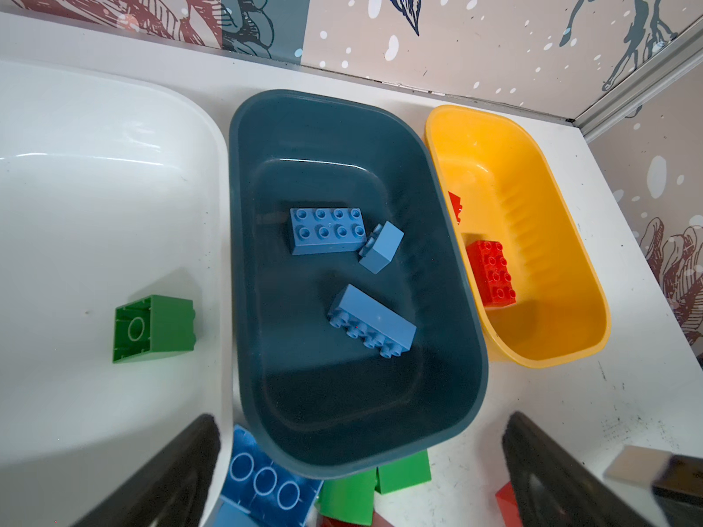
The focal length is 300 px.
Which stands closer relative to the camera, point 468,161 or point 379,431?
point 379,431

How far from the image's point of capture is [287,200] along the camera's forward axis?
0.265m

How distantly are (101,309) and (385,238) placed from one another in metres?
0.202

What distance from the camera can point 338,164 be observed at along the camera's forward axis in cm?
29.5

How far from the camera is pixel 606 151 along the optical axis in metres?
0.555

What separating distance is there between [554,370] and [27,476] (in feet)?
1.362

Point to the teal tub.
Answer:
[331,136]

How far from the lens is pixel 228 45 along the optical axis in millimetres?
331

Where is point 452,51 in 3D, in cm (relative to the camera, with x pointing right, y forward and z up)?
(13.9, 39.7, 27.3)

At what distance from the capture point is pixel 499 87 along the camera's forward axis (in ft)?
1.539

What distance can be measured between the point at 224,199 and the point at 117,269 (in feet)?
0.306

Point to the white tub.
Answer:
[54, 136]

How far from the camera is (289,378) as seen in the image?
0.216 metres

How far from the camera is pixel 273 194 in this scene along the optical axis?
0.261m

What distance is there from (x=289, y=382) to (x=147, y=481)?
0.150 m

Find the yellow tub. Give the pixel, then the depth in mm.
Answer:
[533,191], 338 mm

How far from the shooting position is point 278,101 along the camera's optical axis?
22.4 centimetres

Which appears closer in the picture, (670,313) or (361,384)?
(361,384)

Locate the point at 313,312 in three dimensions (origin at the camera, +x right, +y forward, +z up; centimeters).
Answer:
(-3.0, 24.0, -3.6)

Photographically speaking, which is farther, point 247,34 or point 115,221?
point 247,34
